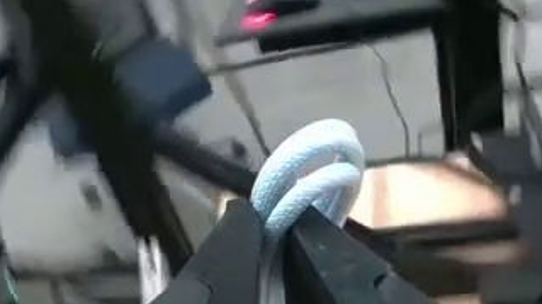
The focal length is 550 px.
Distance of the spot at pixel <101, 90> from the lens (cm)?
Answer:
around 38.0 centimetres
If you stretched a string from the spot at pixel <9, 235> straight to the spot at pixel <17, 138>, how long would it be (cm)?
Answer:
around 10.7 centimetres
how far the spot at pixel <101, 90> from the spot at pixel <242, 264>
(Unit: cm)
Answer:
around 33.0 centimetres
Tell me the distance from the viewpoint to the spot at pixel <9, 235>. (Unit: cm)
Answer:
around 57.4 centimetres
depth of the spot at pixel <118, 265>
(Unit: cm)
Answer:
around 60.8 centimetres
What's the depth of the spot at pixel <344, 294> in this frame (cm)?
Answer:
around 7.1 centimetres
